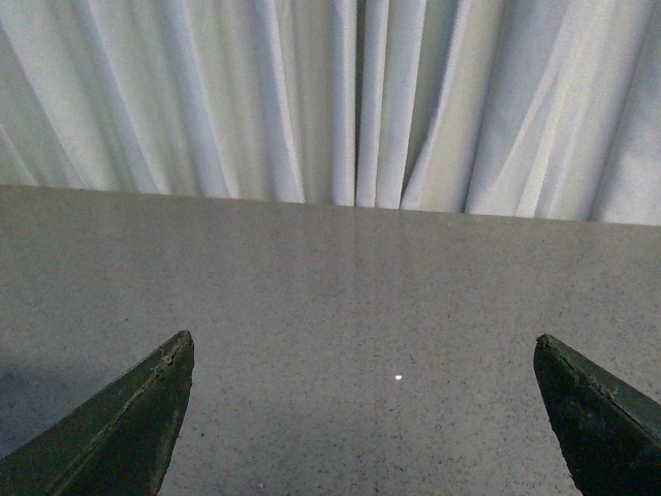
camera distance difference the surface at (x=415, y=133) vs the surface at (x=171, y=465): 11.4 inches.
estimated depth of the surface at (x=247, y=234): 24.7 inches.
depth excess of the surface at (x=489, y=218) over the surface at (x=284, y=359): 9.1 inches.
